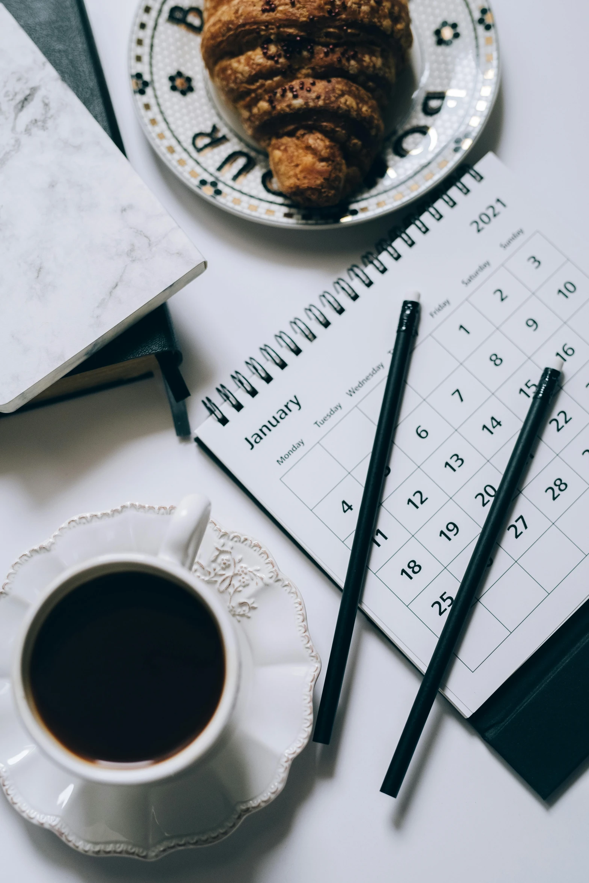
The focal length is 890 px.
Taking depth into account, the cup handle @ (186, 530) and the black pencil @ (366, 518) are 0.10 metres apart.
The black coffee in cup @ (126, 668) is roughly 0.07 metres across.
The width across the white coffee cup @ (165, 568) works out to 0.08 metres.
